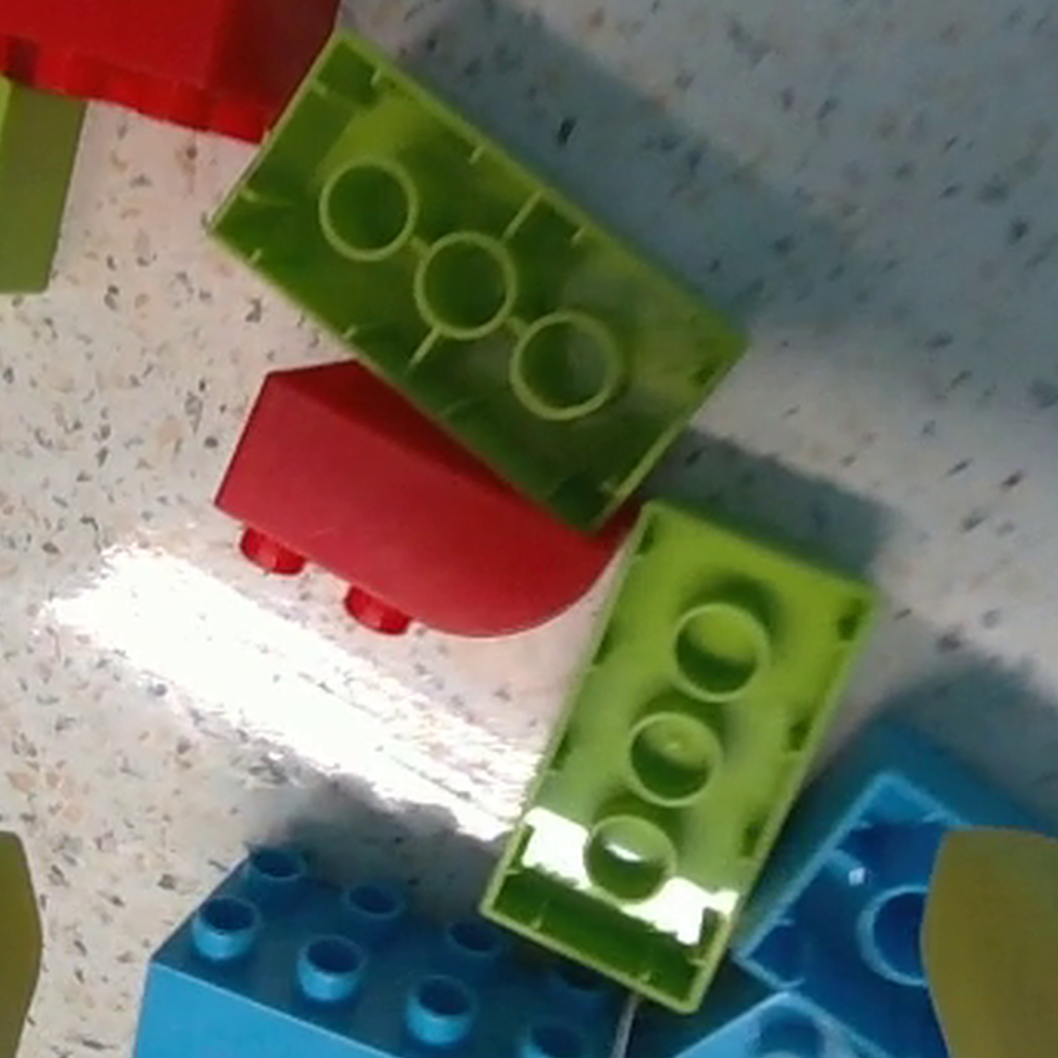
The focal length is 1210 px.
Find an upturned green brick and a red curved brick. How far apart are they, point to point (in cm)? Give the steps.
Upturned green brick: at (679, 743), depth: about 16.3 cm
Red curved brick: at (400, 507), depth: about 14.4 cm
Difference in the image plane: about 5.0 cm
Depth difference = 16.3 - 14.4 = 1.9 cm
Straight-line distance = sqrt(difference in the image plane^2 + depth difference^2) = sqrt(5.0^2 + 1.9^2) = 5.3 cm
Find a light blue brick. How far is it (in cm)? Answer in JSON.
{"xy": [381, 1031], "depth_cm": 15.7}
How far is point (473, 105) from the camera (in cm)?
16.7
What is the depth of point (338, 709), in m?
0.184
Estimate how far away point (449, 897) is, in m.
0.183
